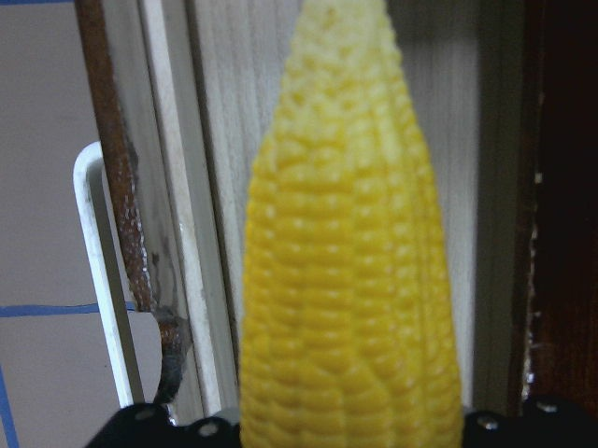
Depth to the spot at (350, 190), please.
Roughly 98 millimeters from the viewpoint.
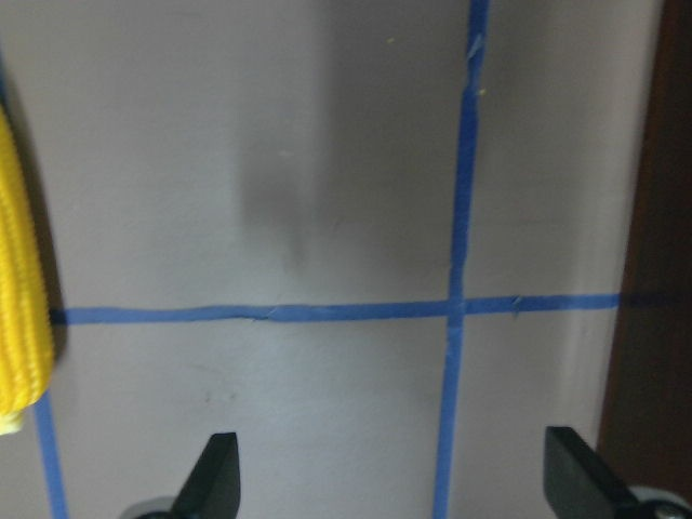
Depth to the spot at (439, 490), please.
Roughly 327 millimeters from the viewpoint.
